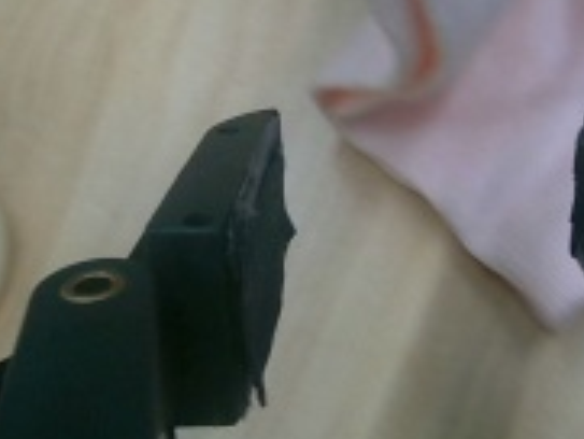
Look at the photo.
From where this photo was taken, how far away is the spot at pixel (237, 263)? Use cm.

Depth: 8.0 centimetres.

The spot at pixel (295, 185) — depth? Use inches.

Around 6.3 inches.

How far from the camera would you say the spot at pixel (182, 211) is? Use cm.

About 8.2 centimetres.

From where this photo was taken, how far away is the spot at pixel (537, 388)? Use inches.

Around 5.2 inches.

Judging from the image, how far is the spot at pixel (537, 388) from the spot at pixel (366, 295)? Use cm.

I get 3.8 centimetres.

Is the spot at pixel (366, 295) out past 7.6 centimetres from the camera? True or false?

true

